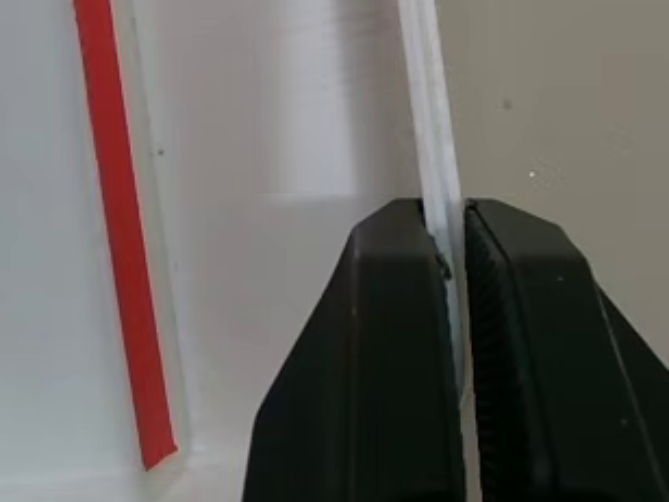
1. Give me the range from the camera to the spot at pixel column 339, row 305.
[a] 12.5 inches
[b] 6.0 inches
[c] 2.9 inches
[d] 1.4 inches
c
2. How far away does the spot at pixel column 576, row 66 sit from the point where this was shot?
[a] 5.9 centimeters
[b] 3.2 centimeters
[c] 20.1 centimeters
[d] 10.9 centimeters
d
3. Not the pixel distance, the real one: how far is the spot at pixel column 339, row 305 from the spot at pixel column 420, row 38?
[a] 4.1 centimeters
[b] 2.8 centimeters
a
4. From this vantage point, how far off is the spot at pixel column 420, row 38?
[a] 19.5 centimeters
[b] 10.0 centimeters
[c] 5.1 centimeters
b
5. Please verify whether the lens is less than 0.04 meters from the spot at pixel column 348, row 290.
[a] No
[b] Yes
a
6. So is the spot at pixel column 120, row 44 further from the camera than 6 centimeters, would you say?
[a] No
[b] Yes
b
